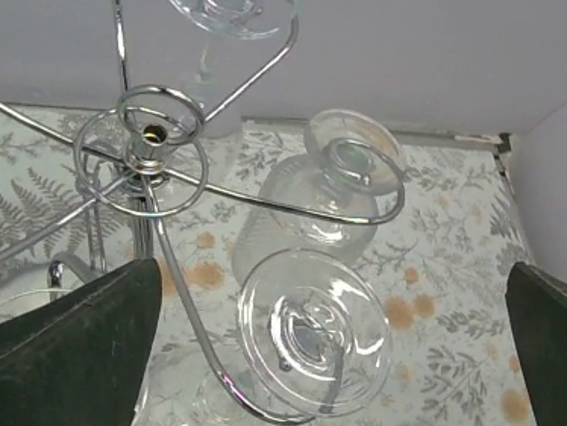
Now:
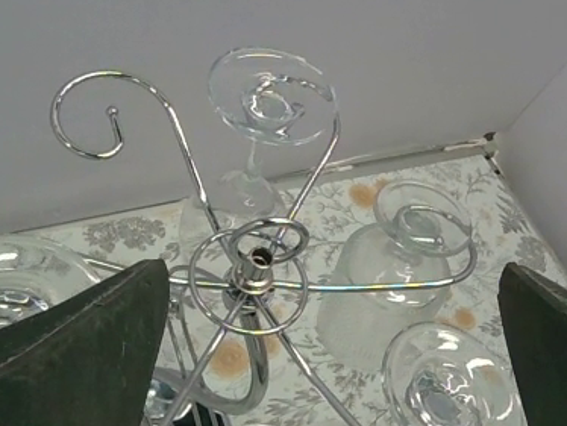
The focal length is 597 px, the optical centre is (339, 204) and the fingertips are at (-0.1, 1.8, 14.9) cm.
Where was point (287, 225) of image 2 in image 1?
[184, 103]
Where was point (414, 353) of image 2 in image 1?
[284, 274]
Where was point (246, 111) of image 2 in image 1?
out of view
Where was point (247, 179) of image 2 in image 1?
[200, 81]
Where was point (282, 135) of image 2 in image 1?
[236, 26]
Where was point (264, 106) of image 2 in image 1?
out of view
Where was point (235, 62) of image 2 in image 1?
out of view
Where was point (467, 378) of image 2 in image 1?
[336, 311]
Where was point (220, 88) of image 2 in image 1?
out of view
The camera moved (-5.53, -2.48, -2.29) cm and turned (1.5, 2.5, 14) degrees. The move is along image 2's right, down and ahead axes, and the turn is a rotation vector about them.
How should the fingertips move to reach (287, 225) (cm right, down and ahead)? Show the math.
Same point in image 1: (184, 103)
Lens distortion: small
With the camera's turn undone = (184, 103) rotated by (-1.5, -2.5, -14) degrees = (138, 162)
Shift in x = 138 − 287 = -149 px
Pixels from centre = 138 − 339 = -201 px
Depth = (focal length × move right − pixels from centre × move ahead) ÷ shift = (597 × (-5.53) − (-201) × (-2.29)) ÷ (-149) = (-3301.41 − 460.29) ÷ (-149) = -3761.7 ÷ (-149) = 25.2 cm
Right of the camera = (x − centre x) × depth ÷ focal length = (287 − 339) × 25.2 ÷ 597 = -2.2 cm
Down from the camera = (y − centre y) × depth ÷ focal length = (225 − 204) × 25.2 ÷ 597 = 0.9 cm
Offset = (right, down, depth) − fingertips = (-2.2, 0.9, 25.2) − (-0.1, 1.8, 14.9) = (-2.1, -0.9, 10.3) cm
Between the fingers? no
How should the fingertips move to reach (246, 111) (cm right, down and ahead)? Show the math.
Same point in image 1: out of view, so can't triangulate
Depth by eye ≈ 31.3 cm
Right of the camera = (x − centre x) × depth ÷ focal length = (246 − 339) × 31.3 ÷ 597 = -4.9 cm
Down from the camera = (y − centre y) × depth ÷ focal length = (111 − 204) × 31.3 ÷ 597 = -4.9 cm
Offset = (right, down, depth) − fingertips = (-4.9, -4.9, 31.3) − (-0.1, 1.8, 14.9) = (-4.8, -6.7, 16.4) cm
Between the fingers? no
